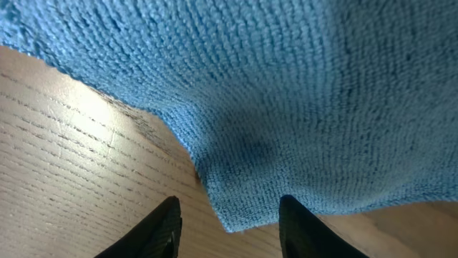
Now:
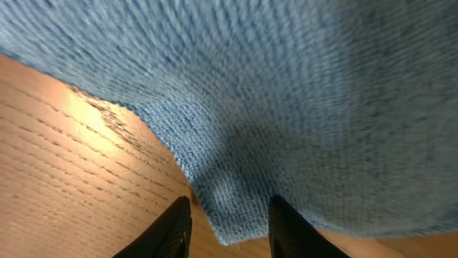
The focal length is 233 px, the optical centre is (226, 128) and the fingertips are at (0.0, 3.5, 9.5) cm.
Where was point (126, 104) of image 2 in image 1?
[153, 109]
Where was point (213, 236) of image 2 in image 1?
[220, 224]
